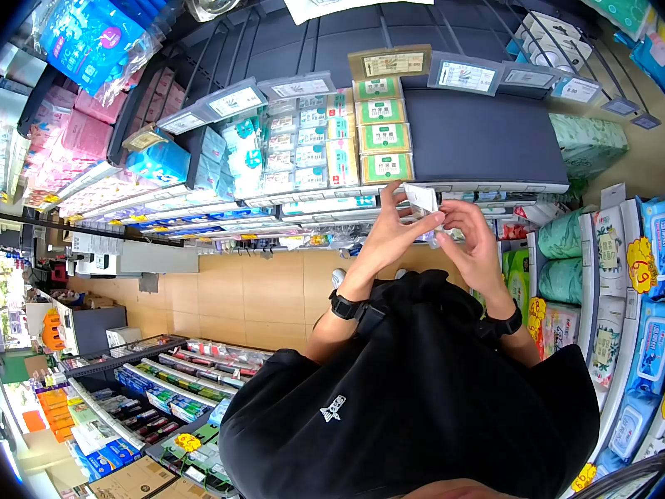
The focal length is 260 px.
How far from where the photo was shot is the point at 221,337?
1.808 m

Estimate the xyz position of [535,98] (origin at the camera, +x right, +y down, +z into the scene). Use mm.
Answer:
(590, -447, 476)

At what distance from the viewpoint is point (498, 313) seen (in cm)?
32.9

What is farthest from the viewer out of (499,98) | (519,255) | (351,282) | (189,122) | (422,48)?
(519,255)

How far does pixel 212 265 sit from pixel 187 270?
304 millimetres

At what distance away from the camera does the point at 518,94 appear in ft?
1.605

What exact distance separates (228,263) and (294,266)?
1.730ft

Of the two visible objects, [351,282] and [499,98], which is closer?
[351,282]

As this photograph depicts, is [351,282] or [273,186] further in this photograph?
[273,186]

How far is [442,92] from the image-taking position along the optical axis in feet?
1.763

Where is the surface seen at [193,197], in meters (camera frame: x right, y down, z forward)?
(-0.381, -0.141, 0.622)

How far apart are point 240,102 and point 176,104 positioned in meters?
0.417

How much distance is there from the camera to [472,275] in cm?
32.1

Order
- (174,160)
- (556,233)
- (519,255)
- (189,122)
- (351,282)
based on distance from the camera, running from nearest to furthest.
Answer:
(189,122)
(351,282)
(174,160)
(556,233)
(519,255)

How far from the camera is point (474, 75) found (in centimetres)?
18.5

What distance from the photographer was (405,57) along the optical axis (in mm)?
190

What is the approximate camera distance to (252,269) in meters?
1.784

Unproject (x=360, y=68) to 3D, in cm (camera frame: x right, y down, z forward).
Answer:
(2.6, -17.8, 20.7)

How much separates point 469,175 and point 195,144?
65.3 centimetres

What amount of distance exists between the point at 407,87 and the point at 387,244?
46.0cm

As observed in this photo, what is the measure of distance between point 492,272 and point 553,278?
1.780 ft

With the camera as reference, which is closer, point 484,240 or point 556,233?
point 484,240

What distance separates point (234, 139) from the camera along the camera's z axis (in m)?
0.589
